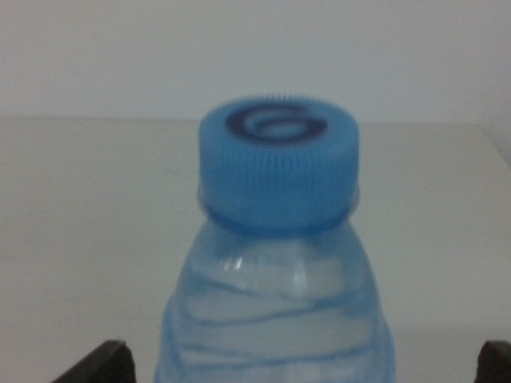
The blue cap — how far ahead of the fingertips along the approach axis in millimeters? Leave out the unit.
282
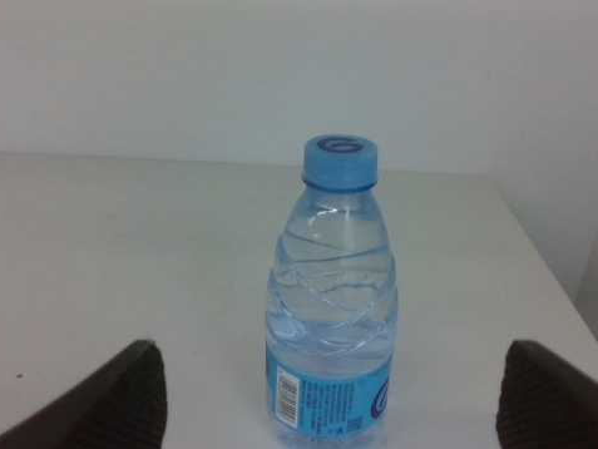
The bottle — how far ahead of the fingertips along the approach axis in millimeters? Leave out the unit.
116
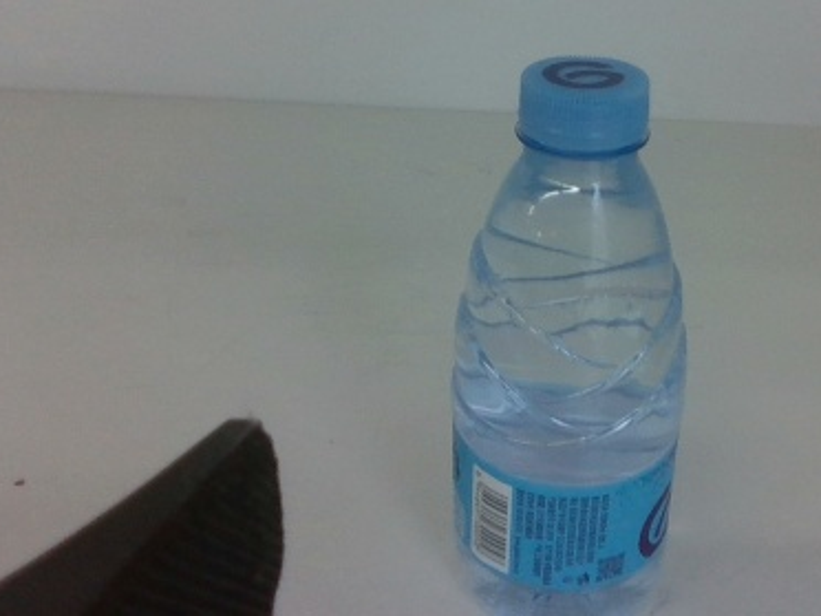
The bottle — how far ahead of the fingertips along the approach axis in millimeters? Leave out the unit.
115
